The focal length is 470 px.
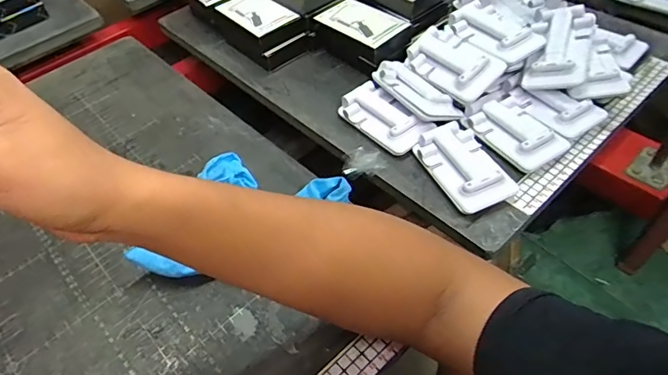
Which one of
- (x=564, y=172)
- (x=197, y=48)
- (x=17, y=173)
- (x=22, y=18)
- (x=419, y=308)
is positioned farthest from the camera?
(x=22, y=18)

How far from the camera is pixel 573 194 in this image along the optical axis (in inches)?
52.43

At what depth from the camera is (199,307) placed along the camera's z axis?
16.64 inches

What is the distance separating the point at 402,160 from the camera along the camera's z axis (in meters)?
0.514

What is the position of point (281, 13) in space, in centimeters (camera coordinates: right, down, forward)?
(-7.3, -24.0, 64.3)

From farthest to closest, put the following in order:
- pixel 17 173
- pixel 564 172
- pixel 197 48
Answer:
1. pixel 197 48
2. pixel 564 172
3. pixel 17 173

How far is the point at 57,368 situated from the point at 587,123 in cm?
57.3

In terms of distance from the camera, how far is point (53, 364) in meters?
0.398

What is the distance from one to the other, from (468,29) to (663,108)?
0.721m

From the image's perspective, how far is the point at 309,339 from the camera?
0.396 meters

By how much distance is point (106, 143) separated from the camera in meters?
0.574

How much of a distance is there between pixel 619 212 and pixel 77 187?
142.0 centimetres

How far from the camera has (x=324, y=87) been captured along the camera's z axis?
24.14 inches

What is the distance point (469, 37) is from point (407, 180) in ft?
0.657

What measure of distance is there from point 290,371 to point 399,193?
0.692 ft

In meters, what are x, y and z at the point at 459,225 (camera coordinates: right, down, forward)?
(0.122, 0.037, 0.454)

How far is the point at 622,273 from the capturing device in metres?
1.289

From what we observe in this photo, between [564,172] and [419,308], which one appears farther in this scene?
[564,172]

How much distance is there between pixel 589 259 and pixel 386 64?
1065 mm

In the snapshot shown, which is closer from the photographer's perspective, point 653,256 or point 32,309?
point 32,309

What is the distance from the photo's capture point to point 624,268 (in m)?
1.300

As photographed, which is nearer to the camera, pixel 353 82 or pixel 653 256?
pixel 353 82

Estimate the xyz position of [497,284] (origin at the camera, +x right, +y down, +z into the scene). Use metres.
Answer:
(0.116, 0.069, 0.329)
